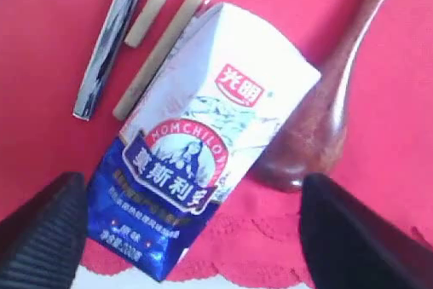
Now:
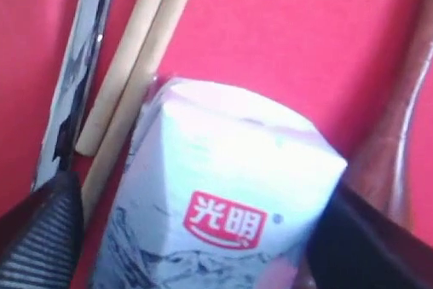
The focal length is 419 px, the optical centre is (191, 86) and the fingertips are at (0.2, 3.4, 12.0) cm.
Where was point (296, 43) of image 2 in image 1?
out of view
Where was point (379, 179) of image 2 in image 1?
[328, 88]
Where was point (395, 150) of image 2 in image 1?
[343, 68]
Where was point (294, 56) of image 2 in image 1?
out of view
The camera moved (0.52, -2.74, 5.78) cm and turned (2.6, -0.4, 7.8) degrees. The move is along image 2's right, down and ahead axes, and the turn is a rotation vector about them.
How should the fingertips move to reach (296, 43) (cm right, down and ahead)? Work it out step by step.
Same point in image 1: out of view, so can't triangulate
Estimated depth ≈ 13.0 cm
Right of the camera = (x − centre x) × depth ÷ focal length = (296 − 191) × 13.0 ÷ 419 = 3.3 cm
Down from the camera = (y − centre y) × depth ÷ focal length = (43 − 86) × 13.0 ÷ 419 = -1.3 cm
From the fingertips = (right, down, depth) − fingertips = (3.3, -1.3, 13.0) − (0.2, 3.4, 12.0) = (3.1, -4.7, 1.0) cm
Between the fingers? no
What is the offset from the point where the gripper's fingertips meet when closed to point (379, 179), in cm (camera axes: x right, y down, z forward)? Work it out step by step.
Same point in image 1: (328, 88)
Lens distortion: small
Without the rotation = (328, 88) rotated by (-2.6, 0.4, -7.8) degrees = (332, 88)
Shift in y = 88 − 179 = -91 px
Pixels from centre = 88 − 86 = 2 px
Depth = (focal length × move down − pixels from centre × move ahead) ÷ shift = (419 × (-2.74) − 2 × 5.78) ÷ (-91) = (-1148.06 − 11.56) ÷ (-91) = -1159.62 ÷ (-91) = 12.7 cm
Right of the camera = (x − centre x) × depth ÷ focal length = (379 − 191) × 12.7 ÷ 419 = 5.7 cm
Down from the camera = (y − centre y) × depth ÷ focal length = (179 − 86) × 12.7 ÷ 419 = 2.8 cm
From the fingertips = (right, down, depth) − fingertips = (5.7, 2.8, 12.7) − (0.2, 3.4, 12.0) = (5.5, -0.6, 0.7) cm
Between the fingers? no
